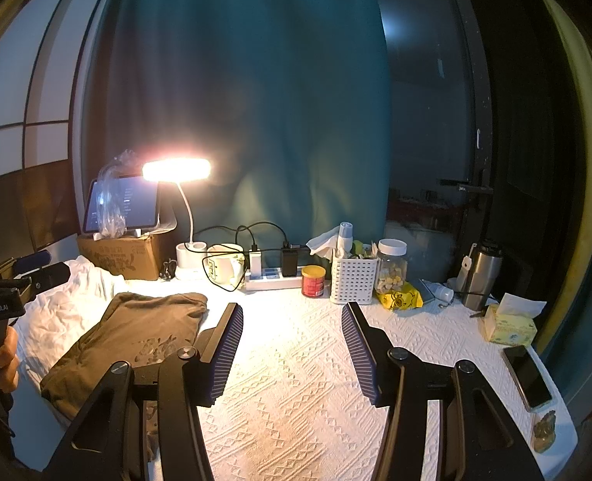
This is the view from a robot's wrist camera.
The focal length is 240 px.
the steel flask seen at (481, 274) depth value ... 423 mm
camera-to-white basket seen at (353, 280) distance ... 501 mm
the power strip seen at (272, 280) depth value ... 573 mm
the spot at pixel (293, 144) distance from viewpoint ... 490 mm
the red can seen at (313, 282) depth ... 535 mm
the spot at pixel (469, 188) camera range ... 469 mm
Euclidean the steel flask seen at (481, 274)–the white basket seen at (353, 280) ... 311 mm
